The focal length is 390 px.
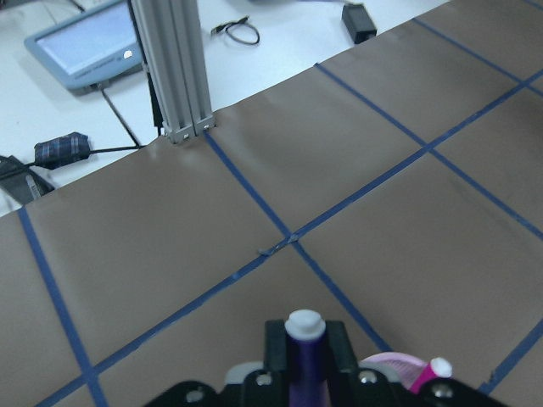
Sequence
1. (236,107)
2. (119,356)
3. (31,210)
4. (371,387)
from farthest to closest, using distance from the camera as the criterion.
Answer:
(236,107) → (31,210) → (119,356) → (371,387)

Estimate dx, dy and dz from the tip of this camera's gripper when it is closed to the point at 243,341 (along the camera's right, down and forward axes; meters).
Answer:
(-0.043, 0.080, 0.237)

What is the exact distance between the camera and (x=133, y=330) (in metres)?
0.404

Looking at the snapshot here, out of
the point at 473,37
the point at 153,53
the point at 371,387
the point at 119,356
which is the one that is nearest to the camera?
the point at 371,387

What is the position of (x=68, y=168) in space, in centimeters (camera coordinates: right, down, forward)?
(-32.0, -5.7, 61.2)

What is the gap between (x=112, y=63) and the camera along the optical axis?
0.715m

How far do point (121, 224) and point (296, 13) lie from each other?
0.640 metres

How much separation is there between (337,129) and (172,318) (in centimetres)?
34.6

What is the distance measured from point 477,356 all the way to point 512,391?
0.131ft

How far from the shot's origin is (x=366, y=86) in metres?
0.633

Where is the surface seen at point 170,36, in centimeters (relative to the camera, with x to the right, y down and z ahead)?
(-11.5, -18.8, 43.6)

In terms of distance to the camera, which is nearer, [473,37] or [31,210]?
[31,210]

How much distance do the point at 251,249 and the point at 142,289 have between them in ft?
0.419

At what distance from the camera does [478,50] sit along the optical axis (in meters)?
0.695

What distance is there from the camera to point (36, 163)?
0.598m

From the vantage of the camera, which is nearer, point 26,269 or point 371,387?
point 371,387

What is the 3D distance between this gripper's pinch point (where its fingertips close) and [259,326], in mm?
257

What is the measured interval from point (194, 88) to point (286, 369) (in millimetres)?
447

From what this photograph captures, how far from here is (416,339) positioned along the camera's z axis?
0.399 metres

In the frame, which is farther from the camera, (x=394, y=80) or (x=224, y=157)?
(x=394, y=80)

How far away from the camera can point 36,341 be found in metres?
0.397

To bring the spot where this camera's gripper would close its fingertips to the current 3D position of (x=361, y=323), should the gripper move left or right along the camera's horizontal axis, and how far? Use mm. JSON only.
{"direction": "right", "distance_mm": 78}

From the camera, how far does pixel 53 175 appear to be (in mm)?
604

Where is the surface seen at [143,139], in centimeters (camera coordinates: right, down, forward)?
(-21.4, -10.8, 64.9)

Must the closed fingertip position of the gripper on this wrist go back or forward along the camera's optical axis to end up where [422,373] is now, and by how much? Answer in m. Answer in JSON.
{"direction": "forward", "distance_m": 0.131}

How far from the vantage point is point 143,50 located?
1.496 feet

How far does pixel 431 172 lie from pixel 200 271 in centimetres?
32.9
